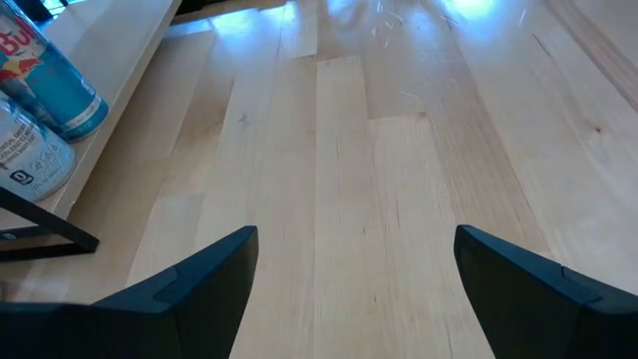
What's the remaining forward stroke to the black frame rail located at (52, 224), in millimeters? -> 100
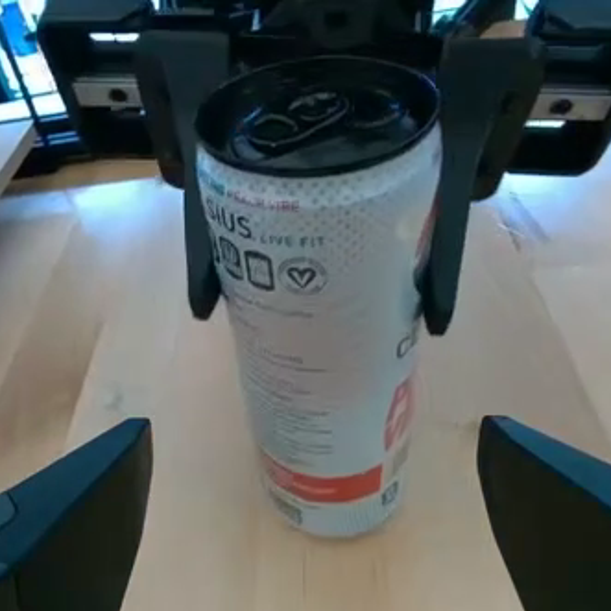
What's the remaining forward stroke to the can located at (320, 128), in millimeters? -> 41
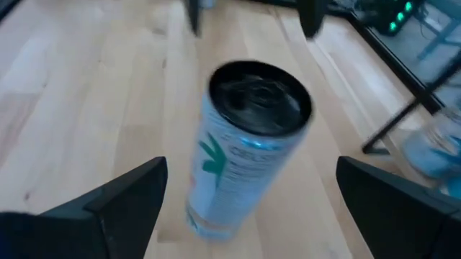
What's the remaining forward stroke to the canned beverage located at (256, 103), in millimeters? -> 21
